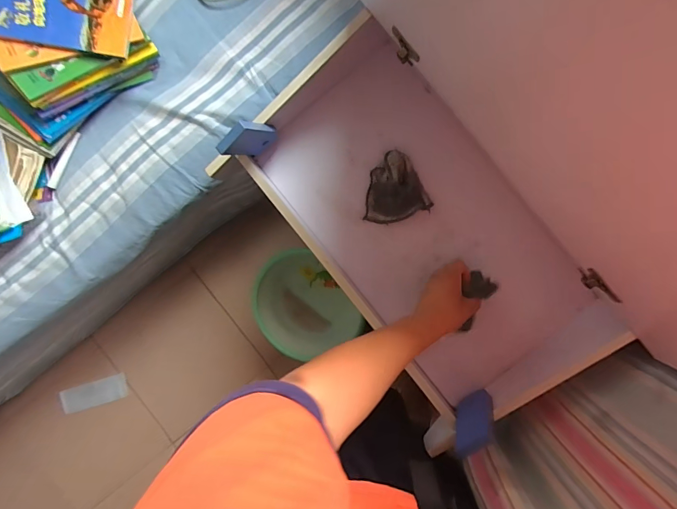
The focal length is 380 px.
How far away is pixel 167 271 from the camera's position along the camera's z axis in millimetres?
1210

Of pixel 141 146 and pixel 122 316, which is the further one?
pixel 122 316

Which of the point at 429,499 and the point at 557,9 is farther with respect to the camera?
the point at 557,9

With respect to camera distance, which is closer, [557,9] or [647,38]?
[647,38]

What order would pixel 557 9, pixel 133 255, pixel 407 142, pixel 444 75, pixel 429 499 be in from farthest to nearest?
1. pixel 133 255
2. pixel 407 142
3. pixel 444 75
4. pixel 557 9
5. pixel 429 499

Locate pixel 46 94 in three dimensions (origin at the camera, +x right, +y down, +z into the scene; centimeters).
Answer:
(-52.7, -29.2, 70.8)

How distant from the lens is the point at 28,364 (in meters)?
1.071

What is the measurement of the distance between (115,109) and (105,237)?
26.9 centimetres

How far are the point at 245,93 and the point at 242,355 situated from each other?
1.040 m

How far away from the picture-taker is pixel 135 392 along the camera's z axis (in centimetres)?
142.8

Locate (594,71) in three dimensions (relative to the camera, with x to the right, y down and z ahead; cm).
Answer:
(34.7, -24.7, 48.0)

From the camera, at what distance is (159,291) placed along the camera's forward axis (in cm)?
123.4

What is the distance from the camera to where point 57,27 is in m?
0.683

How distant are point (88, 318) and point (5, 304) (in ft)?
0.702

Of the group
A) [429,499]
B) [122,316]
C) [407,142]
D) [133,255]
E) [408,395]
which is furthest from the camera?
[122,316]

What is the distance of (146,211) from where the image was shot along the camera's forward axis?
840mm

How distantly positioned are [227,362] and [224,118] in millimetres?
1017

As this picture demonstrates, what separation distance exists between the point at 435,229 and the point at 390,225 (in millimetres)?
80

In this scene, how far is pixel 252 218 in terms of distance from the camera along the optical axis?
4.004ft

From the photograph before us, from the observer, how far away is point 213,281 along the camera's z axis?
1.324 meters

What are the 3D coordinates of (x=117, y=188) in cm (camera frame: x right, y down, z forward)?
(-45.7, -13.9, 81.6)

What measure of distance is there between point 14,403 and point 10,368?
0.560 meters

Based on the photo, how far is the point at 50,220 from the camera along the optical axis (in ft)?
2.733
